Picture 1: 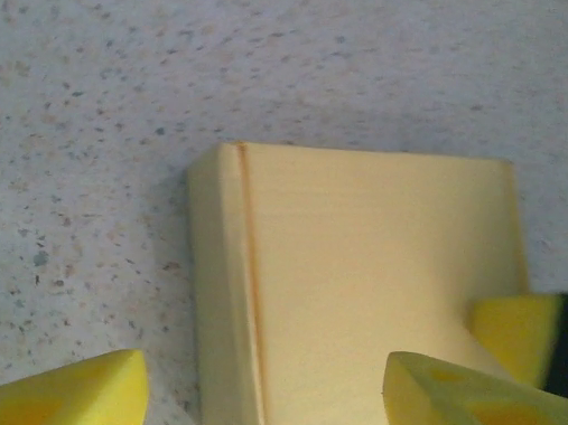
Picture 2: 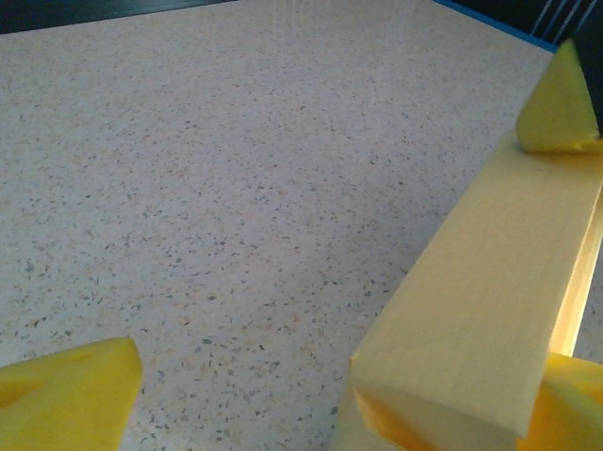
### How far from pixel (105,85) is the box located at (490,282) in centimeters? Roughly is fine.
approx. 39 centimetres

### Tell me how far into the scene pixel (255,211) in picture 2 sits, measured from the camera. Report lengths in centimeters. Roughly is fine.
approx. 26 centimetres

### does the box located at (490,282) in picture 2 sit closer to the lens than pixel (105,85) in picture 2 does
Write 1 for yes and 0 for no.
1

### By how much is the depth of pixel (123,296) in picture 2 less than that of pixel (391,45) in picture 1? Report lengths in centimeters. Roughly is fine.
3 centimetres

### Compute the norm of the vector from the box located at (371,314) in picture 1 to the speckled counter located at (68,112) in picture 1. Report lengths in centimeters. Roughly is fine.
approx. 13 centimetres

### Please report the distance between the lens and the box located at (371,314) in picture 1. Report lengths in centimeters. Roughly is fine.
approx. 15 centimetres

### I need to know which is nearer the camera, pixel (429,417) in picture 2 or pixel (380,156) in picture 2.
pixel (429,417) in picture 2

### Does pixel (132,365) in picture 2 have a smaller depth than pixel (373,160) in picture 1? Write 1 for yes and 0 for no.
1

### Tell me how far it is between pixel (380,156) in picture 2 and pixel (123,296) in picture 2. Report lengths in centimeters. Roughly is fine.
approx. 23 centimetres

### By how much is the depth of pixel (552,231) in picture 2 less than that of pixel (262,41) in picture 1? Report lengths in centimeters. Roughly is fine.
9 centimetres

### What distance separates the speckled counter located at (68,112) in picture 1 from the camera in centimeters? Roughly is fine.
approx. 15 centimetres

